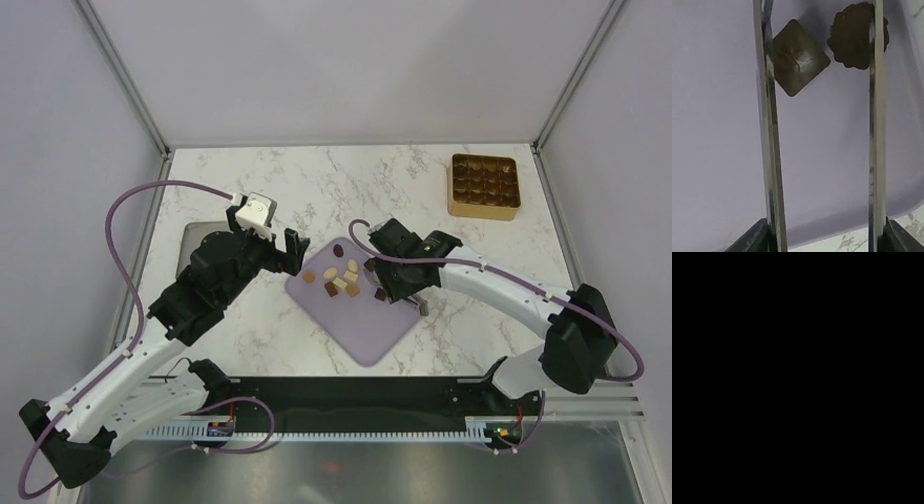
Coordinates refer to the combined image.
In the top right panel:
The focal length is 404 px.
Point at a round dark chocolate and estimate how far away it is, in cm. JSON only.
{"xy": [859, 32], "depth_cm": 18.4}
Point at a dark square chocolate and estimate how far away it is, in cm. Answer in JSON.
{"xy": [798, 57], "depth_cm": 18.7}
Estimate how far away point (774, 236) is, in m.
0.140
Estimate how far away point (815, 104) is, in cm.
22.0
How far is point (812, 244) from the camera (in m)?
0.269
